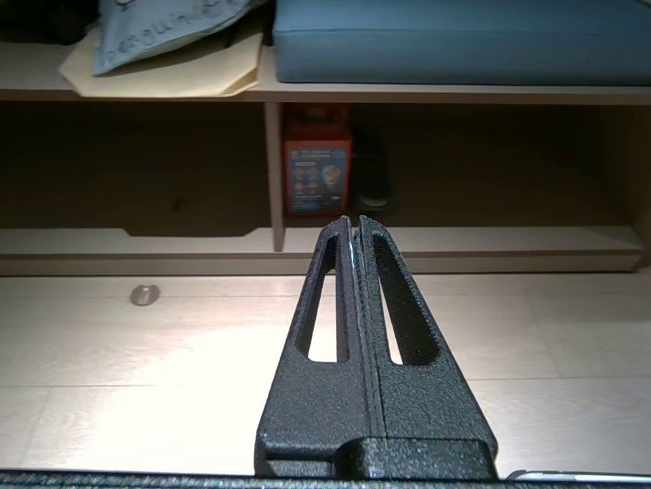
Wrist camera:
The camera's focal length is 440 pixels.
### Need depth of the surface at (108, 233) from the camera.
~93.4 centimeters

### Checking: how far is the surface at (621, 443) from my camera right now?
~74.4 centimeters

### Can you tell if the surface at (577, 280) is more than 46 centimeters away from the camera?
yes

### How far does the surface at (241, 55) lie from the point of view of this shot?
~69.1 centimeters

